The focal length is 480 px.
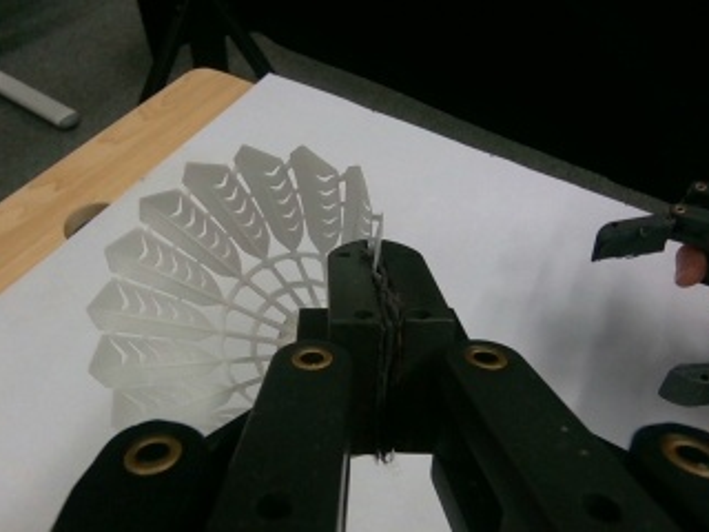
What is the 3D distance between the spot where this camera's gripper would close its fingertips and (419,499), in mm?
204

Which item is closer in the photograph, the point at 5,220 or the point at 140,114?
the point at 5,220

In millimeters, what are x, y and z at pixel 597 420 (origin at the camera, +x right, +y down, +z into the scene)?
(155, 99, 316)

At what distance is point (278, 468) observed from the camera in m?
0.052

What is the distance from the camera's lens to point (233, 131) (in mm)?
451

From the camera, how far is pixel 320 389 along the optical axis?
0.066 metres

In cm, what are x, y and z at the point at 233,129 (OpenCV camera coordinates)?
(-11.6, -13.1, 45.3)

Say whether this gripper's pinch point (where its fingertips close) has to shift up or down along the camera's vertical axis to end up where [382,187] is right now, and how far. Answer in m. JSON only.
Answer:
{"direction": "up", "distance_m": 0.076}

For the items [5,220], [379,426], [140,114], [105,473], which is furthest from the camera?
[140,114]

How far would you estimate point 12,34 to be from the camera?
65.75 inches

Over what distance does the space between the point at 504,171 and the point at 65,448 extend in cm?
40.7

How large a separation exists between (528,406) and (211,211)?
126mm

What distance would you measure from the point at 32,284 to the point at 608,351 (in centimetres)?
41.1

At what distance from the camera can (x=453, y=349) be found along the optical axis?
7.7cm

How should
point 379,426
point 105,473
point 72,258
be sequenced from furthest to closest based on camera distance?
point 72,258, point 379,426, point 105,473

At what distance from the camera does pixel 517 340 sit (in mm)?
346

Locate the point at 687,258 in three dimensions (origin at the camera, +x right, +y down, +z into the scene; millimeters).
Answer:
(186, -4, 279)

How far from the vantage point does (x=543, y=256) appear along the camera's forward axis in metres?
0.398

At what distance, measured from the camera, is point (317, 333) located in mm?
94

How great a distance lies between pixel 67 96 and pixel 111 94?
0.137 m

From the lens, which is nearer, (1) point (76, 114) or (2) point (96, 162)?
(2) point (96, 162)

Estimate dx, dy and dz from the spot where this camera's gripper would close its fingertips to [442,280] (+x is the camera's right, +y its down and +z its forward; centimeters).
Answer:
(6.2, 0.4, 25.7)

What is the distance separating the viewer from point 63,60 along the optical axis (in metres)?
1.599

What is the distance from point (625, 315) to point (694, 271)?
0.101 meters

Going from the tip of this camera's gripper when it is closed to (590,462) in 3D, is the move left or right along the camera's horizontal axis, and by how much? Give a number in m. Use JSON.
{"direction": "right", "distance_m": 0.023}

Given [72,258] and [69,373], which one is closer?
[69,373]

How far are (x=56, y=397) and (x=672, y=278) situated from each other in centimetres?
45.6
